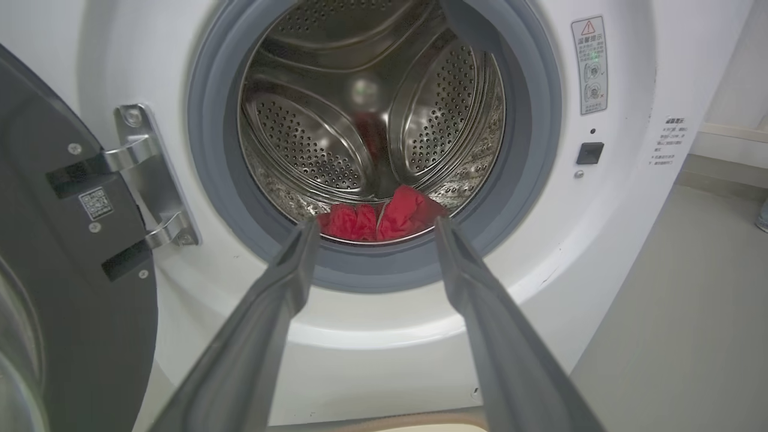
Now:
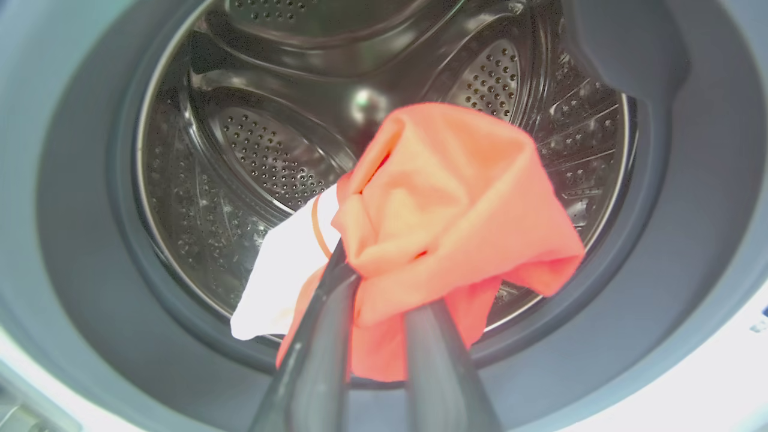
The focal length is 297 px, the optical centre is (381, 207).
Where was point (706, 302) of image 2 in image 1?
[529, 146]
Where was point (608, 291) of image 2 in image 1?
[499, 167]
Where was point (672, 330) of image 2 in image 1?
[521, 169]
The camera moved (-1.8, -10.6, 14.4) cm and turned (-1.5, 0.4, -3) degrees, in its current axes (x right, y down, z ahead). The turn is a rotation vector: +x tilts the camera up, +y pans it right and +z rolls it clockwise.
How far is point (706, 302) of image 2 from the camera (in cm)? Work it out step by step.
Same point in image 1: (529, 146)
Lens distortion: too large to triangulate
Depth ≈ 13.8 cm
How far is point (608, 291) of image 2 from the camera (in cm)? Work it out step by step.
Same point in image 1: (499, 167)
Lens distortion: small
Without the rotation = (499, 167) rotated by (1.5, -0.4, 3) degrees = (499, 165)
Parallax in y = 165 - 291 = -126 px
Pixels from centre = 165 - 207 = -42 px
Depth = (focal length × move down - pixels from centre × move ahead) / parallax = (297 × (-10.6) - (-42) × 14.4) / (-126) = (-3148.2 - (-604.8)) / (-126) = -2543.4 / (-126) = 20.2 cm
